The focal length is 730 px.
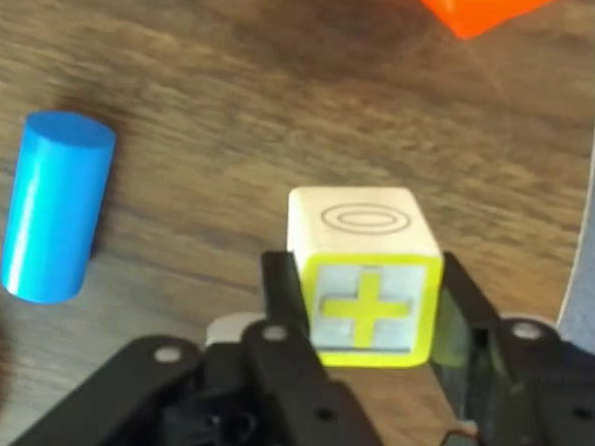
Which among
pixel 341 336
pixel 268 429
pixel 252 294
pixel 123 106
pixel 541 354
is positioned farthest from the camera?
pixel 252 294

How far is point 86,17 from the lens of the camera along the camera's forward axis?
235 mm

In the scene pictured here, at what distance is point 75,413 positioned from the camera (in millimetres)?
103

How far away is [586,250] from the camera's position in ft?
3.465

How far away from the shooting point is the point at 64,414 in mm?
103

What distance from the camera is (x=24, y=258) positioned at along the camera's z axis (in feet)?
0.787

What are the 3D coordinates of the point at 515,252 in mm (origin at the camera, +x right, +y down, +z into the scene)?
(77, 11, 270)

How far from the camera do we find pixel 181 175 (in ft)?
0.847

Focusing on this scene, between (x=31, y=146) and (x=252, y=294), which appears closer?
(x=31, y=146)

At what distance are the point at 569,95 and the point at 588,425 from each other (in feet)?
0.553

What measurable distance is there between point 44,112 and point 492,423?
177 mm

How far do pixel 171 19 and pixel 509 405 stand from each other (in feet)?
0.553

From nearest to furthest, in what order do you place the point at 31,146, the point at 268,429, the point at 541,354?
the point at 268,429
the point at 541,354
the point at 31,146

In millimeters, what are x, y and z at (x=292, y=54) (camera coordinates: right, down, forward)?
(-2, -55, 240)

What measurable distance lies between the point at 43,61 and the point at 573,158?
0.182 metres

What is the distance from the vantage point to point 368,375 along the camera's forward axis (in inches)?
11.60

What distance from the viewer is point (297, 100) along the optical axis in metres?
0.246

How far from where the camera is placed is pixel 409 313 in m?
0.158

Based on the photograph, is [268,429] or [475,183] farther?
[475,183]

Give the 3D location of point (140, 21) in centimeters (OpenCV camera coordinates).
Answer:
(-5.2, -6.6, 23.5)

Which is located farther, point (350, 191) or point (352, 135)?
point (352, 135)

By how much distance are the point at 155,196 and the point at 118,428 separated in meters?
0.168
